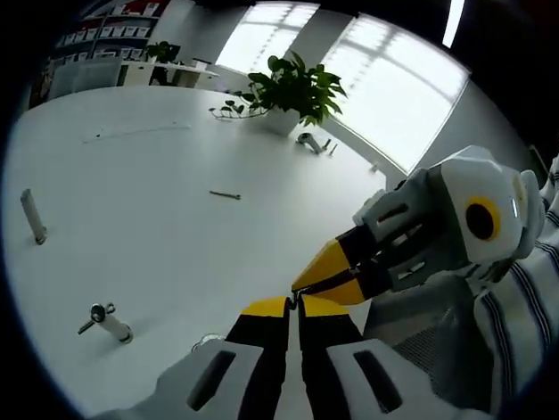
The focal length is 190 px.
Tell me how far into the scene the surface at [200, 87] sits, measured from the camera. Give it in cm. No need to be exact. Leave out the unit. 236
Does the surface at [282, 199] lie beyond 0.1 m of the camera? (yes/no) Yes
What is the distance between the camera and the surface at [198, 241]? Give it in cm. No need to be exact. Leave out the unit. 21
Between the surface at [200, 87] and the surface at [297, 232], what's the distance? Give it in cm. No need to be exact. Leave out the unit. 314
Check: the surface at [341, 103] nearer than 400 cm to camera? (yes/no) Yes
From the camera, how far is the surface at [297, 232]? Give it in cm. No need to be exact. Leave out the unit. 31
